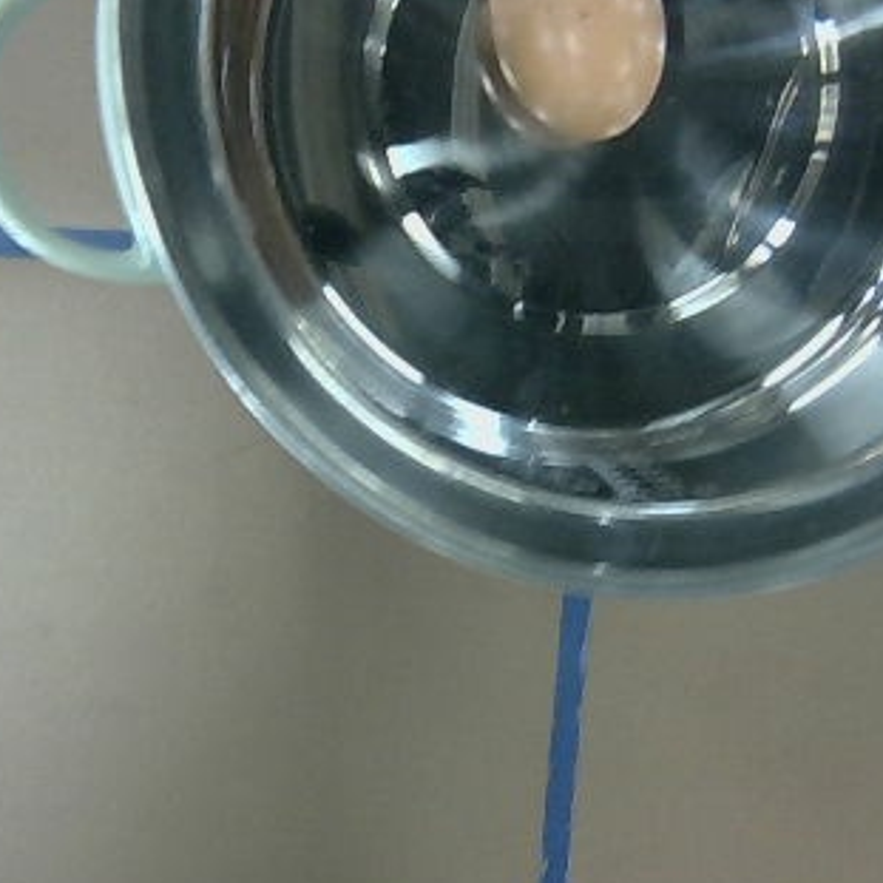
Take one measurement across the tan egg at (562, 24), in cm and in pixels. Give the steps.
Real size ≈ 4.4 cm
Endpoints: (489, 24), (665, 24)
Size in the image = 665 - 489 = 176 px
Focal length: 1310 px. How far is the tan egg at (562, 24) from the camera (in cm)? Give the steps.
Depth = focal length × real size / size in the image = 1310 × 4.4 / 176 = 32.8 cm
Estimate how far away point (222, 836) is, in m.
0.440
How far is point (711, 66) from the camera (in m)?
0.363
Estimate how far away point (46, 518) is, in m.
0.415
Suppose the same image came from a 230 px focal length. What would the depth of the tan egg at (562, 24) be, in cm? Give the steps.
Depth = focal length × real size / size in the image = 230 × 4.4 / 176 = 5.8 cm
